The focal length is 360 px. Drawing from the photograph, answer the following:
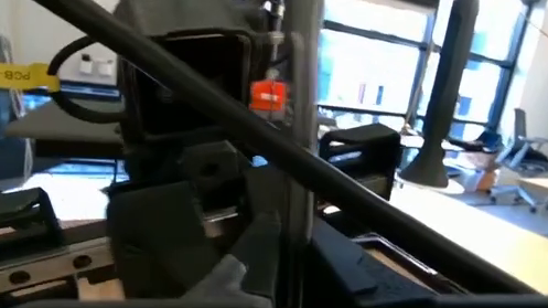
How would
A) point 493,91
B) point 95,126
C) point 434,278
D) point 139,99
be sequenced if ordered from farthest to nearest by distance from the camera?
point 493,91, point 95,126, point 434,278, point 139,99

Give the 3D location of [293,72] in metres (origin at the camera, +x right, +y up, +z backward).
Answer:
(0.004, 0.018, -0.079)

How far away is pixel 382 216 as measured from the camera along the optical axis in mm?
79

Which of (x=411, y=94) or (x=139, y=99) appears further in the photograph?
(x=411, y=94)

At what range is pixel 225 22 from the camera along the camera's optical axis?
132mm

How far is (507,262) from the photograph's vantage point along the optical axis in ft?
2.459

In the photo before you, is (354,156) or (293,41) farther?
(354,156)

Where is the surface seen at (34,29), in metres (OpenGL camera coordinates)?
(-1.573, 0.819, -2.252)

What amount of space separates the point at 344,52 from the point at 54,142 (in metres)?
3.231

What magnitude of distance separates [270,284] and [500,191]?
15.102 feet

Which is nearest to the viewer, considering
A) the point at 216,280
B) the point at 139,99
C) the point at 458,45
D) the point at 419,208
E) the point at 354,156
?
the point at 216,280

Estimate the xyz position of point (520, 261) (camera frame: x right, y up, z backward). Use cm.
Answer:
(51.5, -22.4, -76.5)

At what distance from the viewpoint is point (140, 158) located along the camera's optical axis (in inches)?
5.69

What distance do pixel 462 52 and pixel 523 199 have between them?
3024mm

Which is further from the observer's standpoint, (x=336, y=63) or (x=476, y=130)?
(x=476, y=130)

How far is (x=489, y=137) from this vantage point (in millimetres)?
4050

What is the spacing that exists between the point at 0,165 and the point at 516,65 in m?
4.937

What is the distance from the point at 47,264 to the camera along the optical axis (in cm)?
12.8

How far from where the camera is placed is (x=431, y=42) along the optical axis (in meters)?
3.717

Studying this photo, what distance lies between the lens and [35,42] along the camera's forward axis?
2.263 m

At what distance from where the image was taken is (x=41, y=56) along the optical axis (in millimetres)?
2293

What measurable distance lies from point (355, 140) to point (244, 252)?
0.098 meters

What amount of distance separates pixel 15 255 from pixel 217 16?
11.7 centimetres
